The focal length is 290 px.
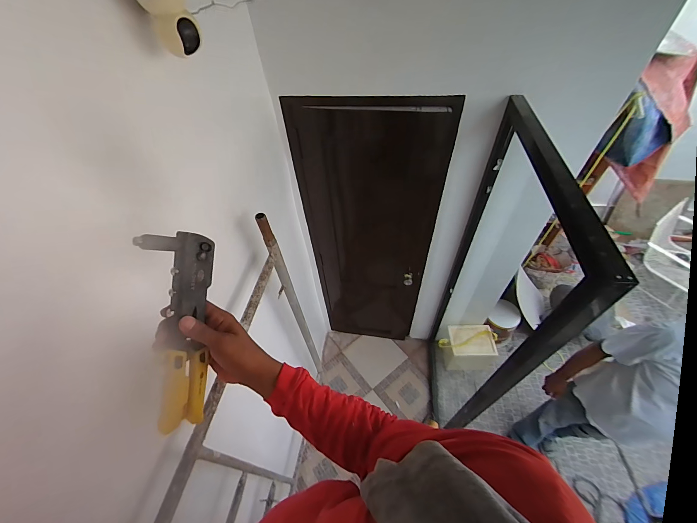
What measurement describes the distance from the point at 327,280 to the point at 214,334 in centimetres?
194.3

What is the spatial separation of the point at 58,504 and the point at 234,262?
0.68m

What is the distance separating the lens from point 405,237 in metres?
1.93

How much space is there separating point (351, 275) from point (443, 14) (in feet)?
6.09

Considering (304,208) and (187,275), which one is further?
(304,208)

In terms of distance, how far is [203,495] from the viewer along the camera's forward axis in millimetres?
948

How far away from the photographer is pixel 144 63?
62.5 cm

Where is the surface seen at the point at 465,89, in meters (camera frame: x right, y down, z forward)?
(0.442, -0.646, 1.108)

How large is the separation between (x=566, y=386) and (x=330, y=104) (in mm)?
1798

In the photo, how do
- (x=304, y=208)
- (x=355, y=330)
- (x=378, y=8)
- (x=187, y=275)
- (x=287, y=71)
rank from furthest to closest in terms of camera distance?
1. (x=355, y=330)
2. (x=304, y=208)
3. (x=287, y=71)
4. (x=378, y=8)
5. (x=187, y=275)

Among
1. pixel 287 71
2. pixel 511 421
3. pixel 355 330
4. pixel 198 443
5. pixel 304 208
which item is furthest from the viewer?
pixel 355 330

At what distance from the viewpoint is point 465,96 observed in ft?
3.68

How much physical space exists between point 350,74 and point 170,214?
90.5cm

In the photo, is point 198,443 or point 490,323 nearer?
point 198,443

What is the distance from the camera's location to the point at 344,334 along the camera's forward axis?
2.89 metres

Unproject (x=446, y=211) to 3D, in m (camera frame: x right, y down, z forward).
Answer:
(0.527, -0.269, 1.575)

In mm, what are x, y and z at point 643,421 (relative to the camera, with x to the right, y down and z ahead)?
(1203, 652, 1198)

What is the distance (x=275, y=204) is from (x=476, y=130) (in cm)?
106.3

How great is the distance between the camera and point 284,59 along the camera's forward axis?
116.6 cm

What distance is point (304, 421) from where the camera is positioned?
41.8 centimetres

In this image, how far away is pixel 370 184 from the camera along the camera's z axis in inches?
79.15

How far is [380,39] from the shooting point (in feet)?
3.63

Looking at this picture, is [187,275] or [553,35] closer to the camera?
[187,275]
